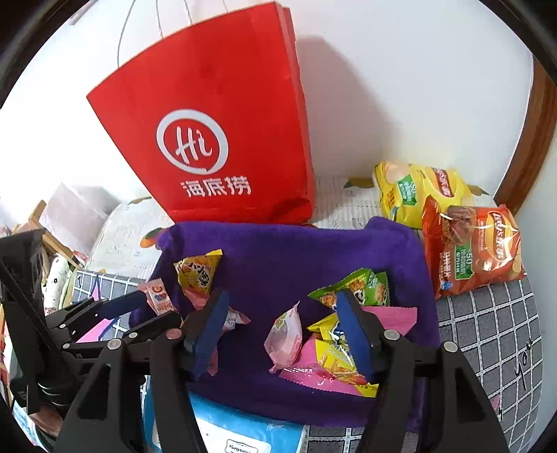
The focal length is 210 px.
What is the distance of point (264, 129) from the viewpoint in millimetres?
177

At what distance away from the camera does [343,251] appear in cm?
24.6

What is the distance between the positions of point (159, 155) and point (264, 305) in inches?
8.39

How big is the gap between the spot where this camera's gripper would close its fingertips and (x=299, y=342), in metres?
0.078

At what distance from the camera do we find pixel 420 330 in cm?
16.1

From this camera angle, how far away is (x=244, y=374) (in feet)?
0.634

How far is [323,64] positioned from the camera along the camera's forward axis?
20.9cm

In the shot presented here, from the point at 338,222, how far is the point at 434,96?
0.257 m

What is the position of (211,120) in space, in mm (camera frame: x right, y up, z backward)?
(-65, 107, -168)

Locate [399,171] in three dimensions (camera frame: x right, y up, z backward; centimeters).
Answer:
(16.4, 9.2, -26.0)

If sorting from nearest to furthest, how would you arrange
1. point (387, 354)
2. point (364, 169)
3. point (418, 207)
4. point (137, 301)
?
1. point (387, 354)
2. point (137, 301)
3. point (418, 207)
4. point (364, 169)

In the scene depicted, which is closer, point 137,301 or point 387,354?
point 387,354

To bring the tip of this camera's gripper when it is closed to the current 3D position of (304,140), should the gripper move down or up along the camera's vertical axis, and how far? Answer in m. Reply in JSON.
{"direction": "up", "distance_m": 0.132}

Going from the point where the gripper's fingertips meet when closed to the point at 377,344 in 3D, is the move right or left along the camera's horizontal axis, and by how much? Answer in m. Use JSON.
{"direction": "right", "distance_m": 0.035}

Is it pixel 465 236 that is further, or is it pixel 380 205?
pixel 380 205

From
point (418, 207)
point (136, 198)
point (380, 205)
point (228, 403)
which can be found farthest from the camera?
point (136, 198)

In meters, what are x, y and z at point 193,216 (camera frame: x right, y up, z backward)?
(-0.132, 0.031, -0.298)

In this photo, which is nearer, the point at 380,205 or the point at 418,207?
the point at 418,207

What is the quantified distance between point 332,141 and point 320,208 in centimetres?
11.0

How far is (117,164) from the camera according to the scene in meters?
0.353

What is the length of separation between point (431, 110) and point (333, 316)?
12.88 inches

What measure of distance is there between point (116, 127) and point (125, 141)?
0.079ft

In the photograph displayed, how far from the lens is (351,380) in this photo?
146mm

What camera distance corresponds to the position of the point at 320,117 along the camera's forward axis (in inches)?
10.85

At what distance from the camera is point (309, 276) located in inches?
9.80

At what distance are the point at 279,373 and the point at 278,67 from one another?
27.8cm

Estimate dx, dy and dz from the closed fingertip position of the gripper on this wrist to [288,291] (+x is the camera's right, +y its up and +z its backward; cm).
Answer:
(0.6, -2.6, -11.5)
